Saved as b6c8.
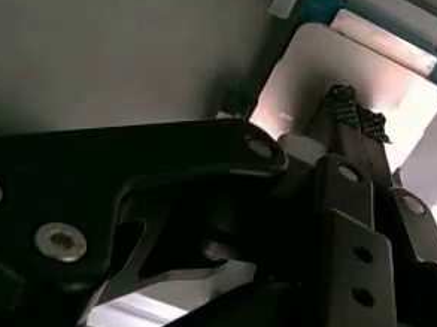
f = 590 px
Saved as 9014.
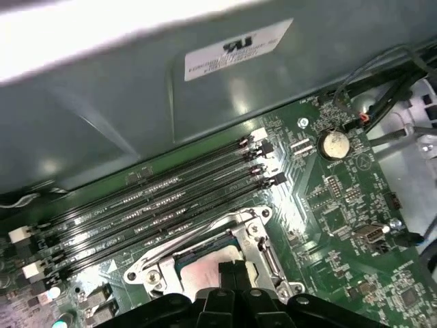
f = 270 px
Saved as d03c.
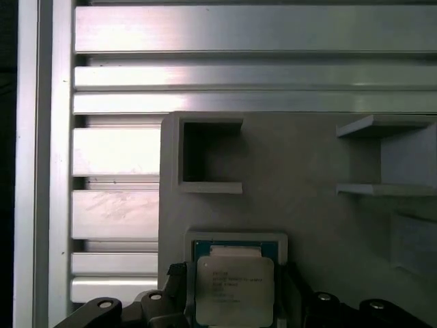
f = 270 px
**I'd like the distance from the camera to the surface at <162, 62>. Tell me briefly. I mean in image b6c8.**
The camera is 168 mm from the surface at <162, 62>.

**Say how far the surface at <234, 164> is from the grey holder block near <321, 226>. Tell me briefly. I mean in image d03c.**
Roughly 65 mm.

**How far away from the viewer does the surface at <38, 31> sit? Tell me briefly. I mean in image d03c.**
Somewhere near 174 mm.

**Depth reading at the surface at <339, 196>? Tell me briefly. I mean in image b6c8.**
About 108 mm.

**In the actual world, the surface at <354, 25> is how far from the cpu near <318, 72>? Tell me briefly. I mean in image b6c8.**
They're about 14 mm apart.

